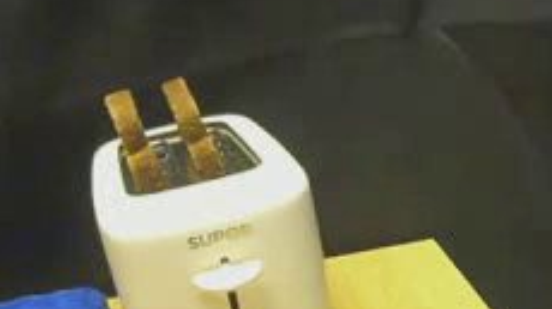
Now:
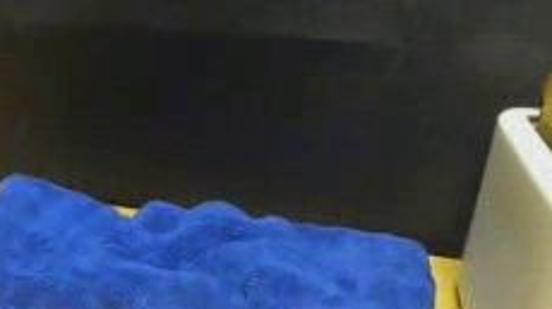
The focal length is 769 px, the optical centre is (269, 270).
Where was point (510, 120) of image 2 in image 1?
[103, 154]
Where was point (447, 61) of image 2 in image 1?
[43, 122]
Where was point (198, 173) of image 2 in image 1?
out of view
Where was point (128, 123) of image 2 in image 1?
out of view
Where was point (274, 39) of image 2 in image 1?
out of view
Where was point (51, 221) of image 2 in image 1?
out of view
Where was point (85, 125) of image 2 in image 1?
out of view
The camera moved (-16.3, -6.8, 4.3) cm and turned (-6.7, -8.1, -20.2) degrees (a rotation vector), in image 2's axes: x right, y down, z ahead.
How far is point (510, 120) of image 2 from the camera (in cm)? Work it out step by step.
In image 1: (103, 154)
Lens distortion: too large to triangulate
Estimated depth ≈ 50.6 cm
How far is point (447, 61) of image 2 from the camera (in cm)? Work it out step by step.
In image 1: (43, 122)
Lens distortion: too large to triangulate
Estimated depth ≈ 53.9 cm
